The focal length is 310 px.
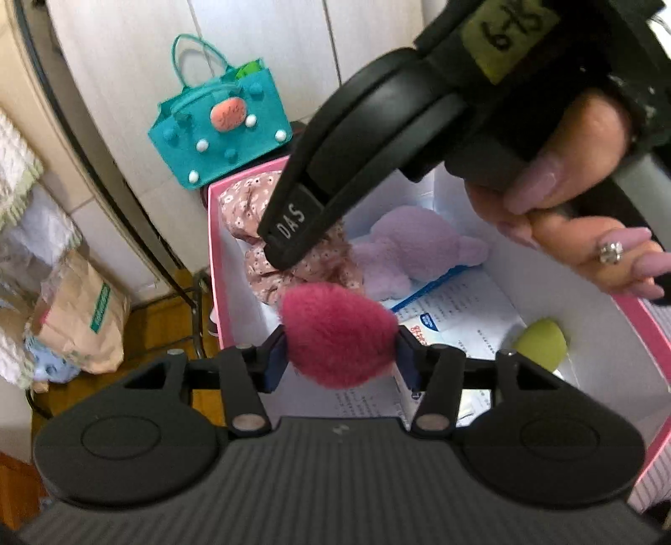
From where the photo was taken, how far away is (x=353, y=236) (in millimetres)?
304

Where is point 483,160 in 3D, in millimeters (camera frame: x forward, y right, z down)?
(80, 42, -28)

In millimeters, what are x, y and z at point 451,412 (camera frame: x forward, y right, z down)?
(62, 26, 35)

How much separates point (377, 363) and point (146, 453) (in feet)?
0.334

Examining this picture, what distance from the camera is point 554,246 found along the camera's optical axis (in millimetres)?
84

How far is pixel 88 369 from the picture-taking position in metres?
0.744

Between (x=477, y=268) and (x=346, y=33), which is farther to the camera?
(x=346, y=33)

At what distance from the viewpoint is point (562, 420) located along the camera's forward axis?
0.166 ft

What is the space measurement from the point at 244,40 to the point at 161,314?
104.9 centimetres

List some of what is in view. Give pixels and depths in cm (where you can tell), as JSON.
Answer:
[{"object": "green sponge", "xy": [541, 338], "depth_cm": 17.9}, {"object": "box", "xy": [215, 260], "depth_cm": 17.3}, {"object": "lilac plush", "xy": [415, 247], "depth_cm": 22.8}, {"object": "fuzzy magenta pom", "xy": [338, 336], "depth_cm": 12.6}, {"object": "floral scrunchie", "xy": [327, 264]}]

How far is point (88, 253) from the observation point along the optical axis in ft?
2.938

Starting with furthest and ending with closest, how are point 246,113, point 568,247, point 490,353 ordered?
point 246,113
point 490,353
point 568,247

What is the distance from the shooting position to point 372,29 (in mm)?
767

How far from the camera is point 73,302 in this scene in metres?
0.689

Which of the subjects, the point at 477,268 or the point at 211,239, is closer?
the point at 211,239

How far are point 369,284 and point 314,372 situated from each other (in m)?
0.104

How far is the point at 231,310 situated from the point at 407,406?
0.419 ft

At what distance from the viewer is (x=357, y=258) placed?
23.2cm
